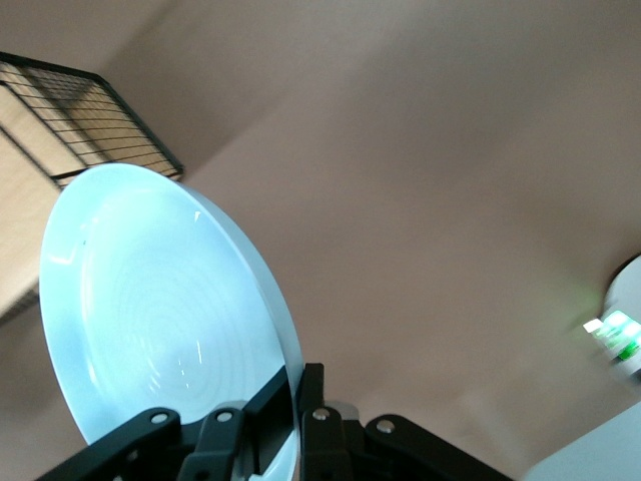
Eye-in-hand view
1. Which is farther out, the surface at (206,327) or the surface at (607,384)? Tell me briefly.
The surface at (607,384), by depth.
2. Given the surface at (598,136) and the surface at (225,458), return the one farther from the camera. Tell me briefly.
The surface at (598,136) is deeper.
3. Give the depth of the surface at (411,230) relative to the camera. Round it. Tell me briefly.
Depth: 57 cm.
4. How far back from the lens is the surface at (514,73)? Round it. Tell me briefly.
Its depth is about 50 cm.
5. Tell me how far into the scene the surface at (447,69) sits, measured from the camera. Round it. Tell me briefly.
I'd estimate 50 cm.
6. Estimate the true distance between the surface at (447,69) and the surface at (225,458). Round it. Tell me briefly.
It's about 53 cm.
